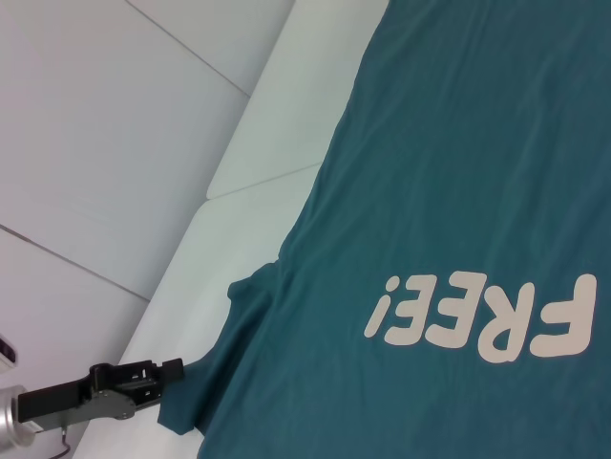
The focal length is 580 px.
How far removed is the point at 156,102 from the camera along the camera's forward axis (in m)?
0.887

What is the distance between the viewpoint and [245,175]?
31.59 inches

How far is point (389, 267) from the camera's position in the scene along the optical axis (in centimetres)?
45.0

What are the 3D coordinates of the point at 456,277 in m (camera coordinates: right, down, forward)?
(0.097, 0.031, 0.387)

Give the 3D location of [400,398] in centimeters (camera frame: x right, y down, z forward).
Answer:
(5.8, 10.7, 37.4)

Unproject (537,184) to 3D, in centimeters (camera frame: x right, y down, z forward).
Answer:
(14.6, -3.1, 37.4)

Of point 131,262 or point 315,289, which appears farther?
point 131,262

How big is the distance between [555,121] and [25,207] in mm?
677

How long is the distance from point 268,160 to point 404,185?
0.314 m

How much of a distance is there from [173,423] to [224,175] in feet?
1.337

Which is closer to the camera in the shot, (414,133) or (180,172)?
(414,133)

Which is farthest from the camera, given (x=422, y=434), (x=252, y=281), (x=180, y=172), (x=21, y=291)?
(x=180, y=172)

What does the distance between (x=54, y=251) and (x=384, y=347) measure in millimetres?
575

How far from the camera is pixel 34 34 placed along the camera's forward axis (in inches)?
31.08

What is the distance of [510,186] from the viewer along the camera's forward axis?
392mm

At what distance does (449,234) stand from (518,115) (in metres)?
0.101

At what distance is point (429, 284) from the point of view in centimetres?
40.5

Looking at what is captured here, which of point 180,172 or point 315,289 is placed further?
point 180,172

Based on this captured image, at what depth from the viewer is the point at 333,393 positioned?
1.399 feet

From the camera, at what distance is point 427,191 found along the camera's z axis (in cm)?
45.9

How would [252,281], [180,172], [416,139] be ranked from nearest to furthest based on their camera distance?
[416,139] → [252,281] → [180,172]

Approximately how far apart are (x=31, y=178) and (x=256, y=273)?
1.268 ft

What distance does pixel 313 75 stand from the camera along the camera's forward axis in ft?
2.591
